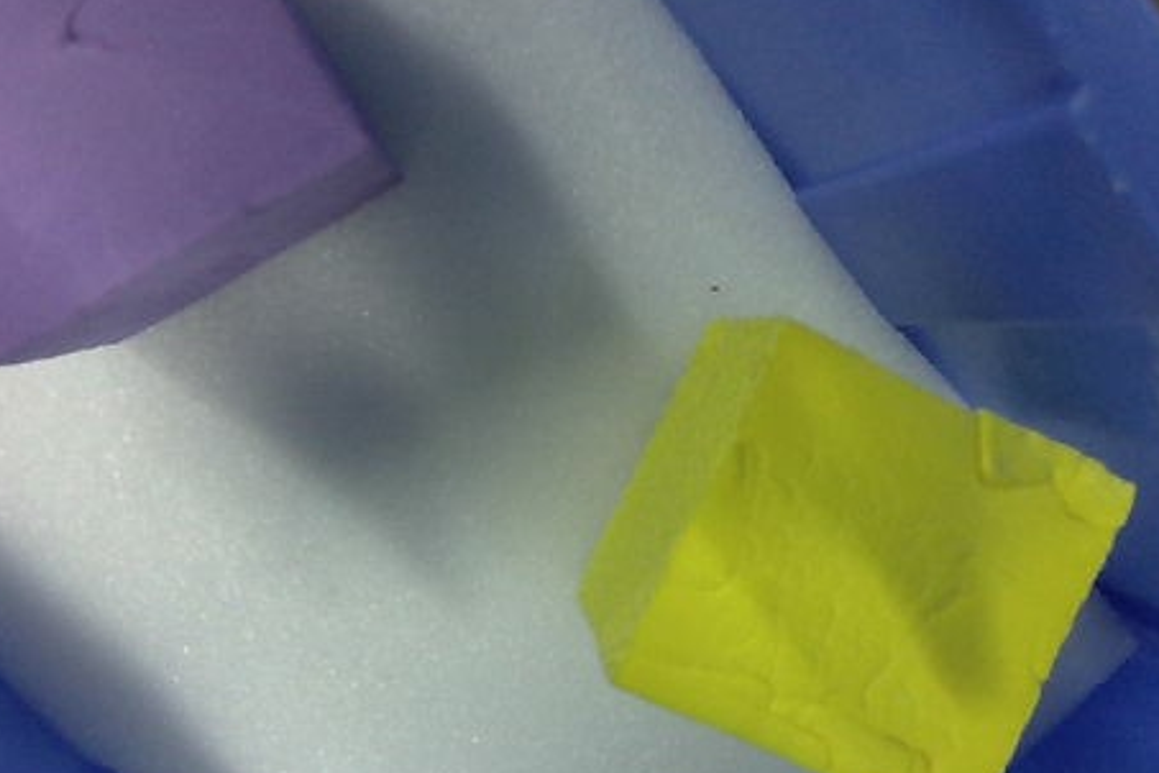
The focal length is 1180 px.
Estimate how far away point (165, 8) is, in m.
0.152
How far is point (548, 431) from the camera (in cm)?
22.4
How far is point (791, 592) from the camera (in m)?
0.172
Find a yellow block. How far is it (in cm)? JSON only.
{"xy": [860, 566], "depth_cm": 17.2}
